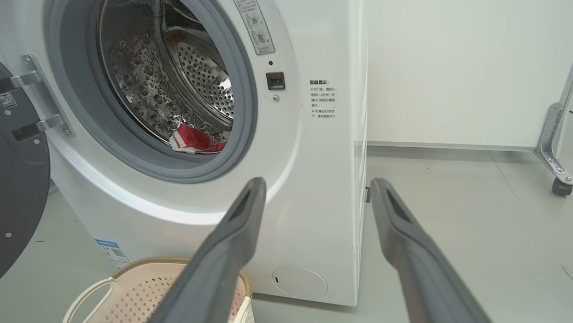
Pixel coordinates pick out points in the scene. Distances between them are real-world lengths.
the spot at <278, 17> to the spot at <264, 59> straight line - 0.046 meters
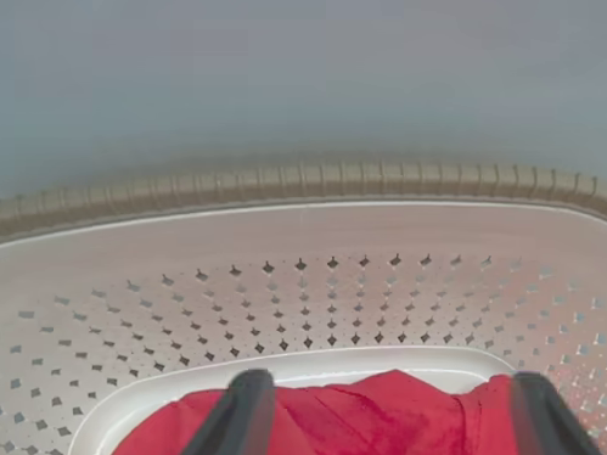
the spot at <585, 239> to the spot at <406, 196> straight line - 0.057 meters
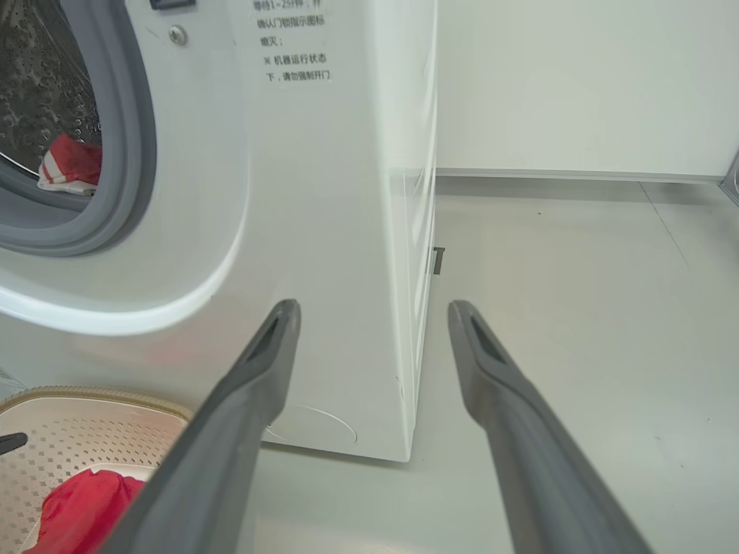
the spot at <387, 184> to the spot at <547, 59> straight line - 0.596 meters
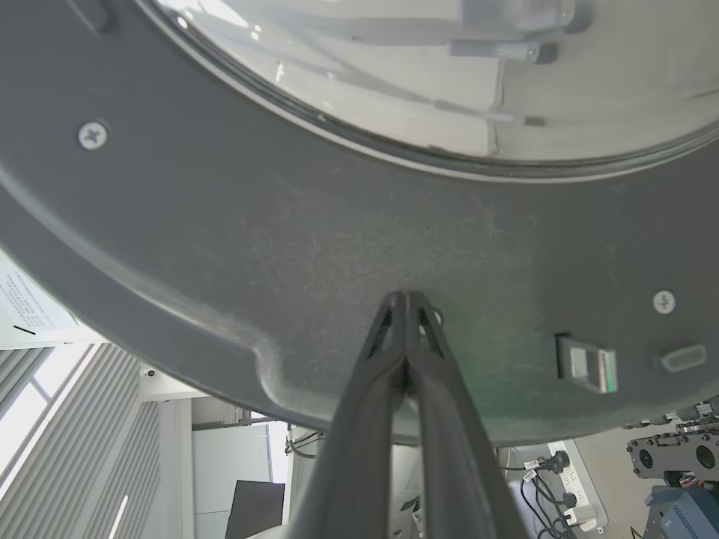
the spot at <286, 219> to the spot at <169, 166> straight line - 0.037 meters
